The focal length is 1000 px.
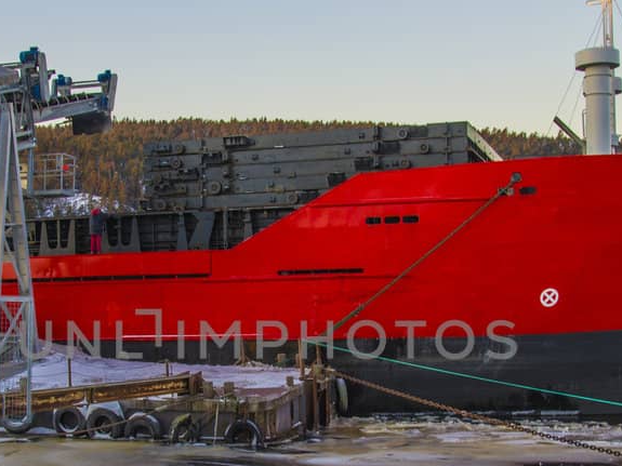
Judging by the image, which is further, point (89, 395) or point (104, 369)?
point (104, 369)

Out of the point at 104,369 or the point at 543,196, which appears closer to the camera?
the point at 543,196

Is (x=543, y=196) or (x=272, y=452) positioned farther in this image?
(x=543, y=196)

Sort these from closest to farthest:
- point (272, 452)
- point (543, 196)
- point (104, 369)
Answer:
point (272, 452) < point (543, 196) < point (104, 369)

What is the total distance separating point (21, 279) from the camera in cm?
1897

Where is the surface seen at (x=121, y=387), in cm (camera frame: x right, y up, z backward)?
(-318, -260, -1650)

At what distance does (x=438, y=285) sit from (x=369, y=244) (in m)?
1.50

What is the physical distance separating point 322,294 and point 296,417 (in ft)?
11.4

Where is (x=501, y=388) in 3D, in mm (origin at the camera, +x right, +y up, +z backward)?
(3449, -2854, -18207)

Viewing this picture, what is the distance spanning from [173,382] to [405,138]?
25.6 feet

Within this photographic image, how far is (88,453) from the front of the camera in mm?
13739

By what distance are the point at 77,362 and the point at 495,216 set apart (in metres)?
9.76

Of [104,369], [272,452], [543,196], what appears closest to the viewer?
[272,452]

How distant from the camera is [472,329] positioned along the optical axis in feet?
60.1

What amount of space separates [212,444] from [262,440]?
770 millimetres

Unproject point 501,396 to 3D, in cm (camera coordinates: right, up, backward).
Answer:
(345, -299, -1821)

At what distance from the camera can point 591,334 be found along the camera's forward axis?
17943mm

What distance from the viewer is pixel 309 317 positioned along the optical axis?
19.6 metres

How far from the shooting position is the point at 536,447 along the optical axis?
1542cm

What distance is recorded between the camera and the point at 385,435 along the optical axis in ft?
55.5

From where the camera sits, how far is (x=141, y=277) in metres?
21.6

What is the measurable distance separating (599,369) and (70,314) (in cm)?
1172

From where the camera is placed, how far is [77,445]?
1445 cm
